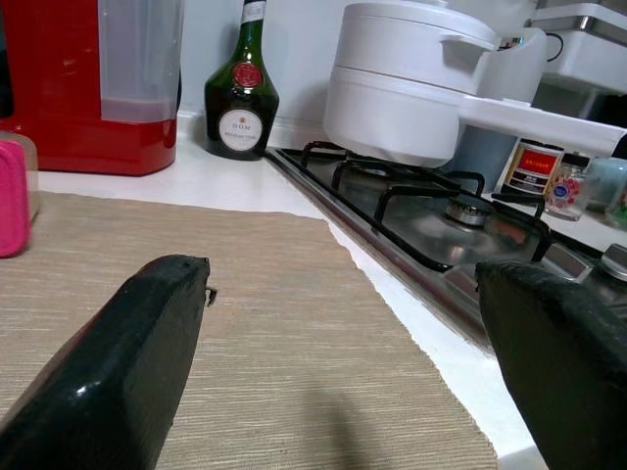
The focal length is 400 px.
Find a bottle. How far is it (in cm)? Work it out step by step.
Position in the image: (240, 93)
Edge pixels: (241, 24), (241, 159)
Apparent size = 159 - 24 = 135 px
Physical size ≈ 17.3 cm
Distance = focal length · physical size / apparent size = 400 · 17.3 / 135 = 51.3 cm
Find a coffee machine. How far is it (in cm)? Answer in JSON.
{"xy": [90, 68], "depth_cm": 34.6}
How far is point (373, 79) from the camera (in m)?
0.460
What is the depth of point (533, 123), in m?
0.443
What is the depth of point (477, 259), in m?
0.328
